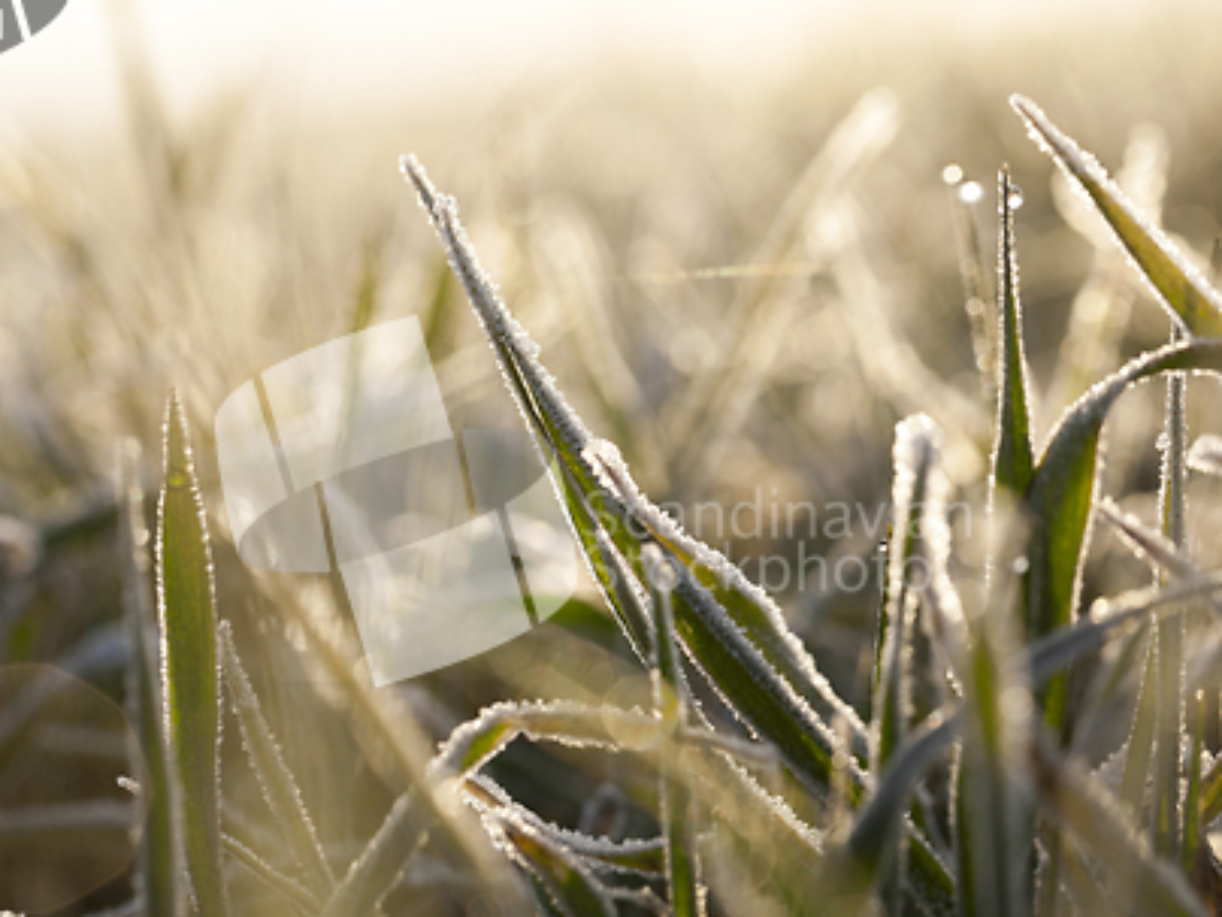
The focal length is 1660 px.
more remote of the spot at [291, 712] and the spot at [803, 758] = spot at [291, 712]
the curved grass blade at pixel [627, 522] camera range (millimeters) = 180
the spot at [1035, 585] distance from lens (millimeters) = 171
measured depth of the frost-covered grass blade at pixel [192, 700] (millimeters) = 177
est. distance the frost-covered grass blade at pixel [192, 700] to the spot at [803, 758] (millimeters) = 65
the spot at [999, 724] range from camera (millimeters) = 138
